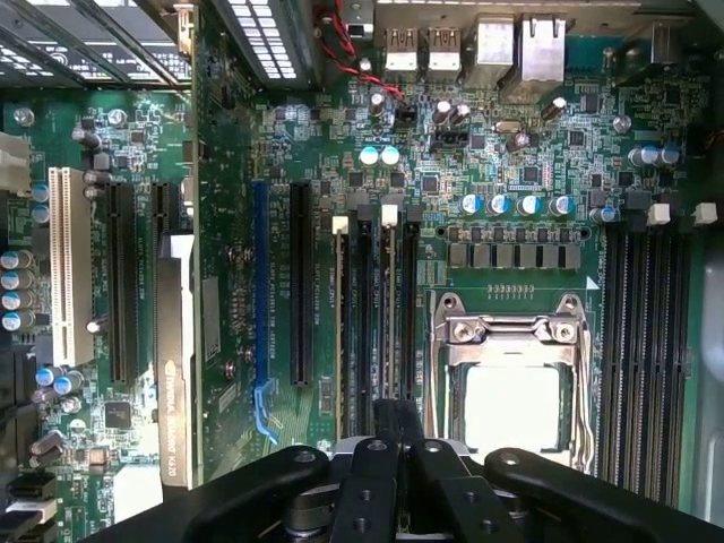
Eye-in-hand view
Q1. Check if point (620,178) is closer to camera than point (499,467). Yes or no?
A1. no

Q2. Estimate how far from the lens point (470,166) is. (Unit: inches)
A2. 7.9in

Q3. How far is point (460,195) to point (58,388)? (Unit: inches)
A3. 7.9in

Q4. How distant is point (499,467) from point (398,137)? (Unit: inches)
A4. 5.8in

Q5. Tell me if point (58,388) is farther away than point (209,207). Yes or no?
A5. yes

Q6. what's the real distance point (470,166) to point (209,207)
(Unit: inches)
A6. 4.6in

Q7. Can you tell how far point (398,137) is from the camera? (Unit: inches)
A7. 7.9in

